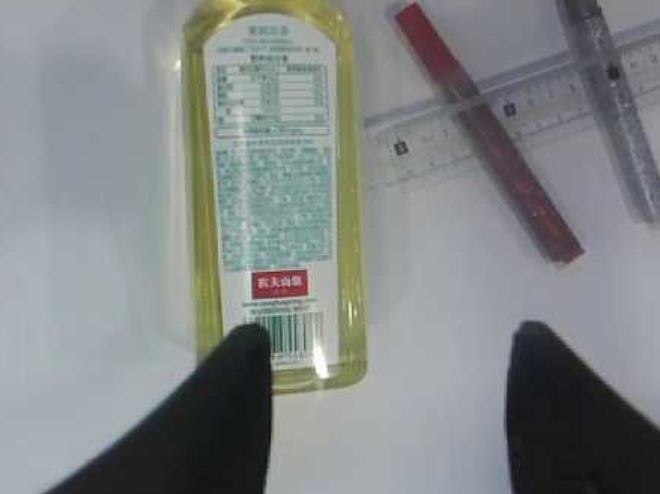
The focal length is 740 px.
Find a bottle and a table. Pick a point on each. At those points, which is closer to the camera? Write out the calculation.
Bottle: pixel (265, 159), depth ≈ 24.4 cm
Table: pixel (32, 143), depth ≈ 29.1 cm
Depths: 24.4 < 29.1
Closer to the camera: bottle
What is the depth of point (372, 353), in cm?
31.3
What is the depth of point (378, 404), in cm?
31.2
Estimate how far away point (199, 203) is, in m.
0.248
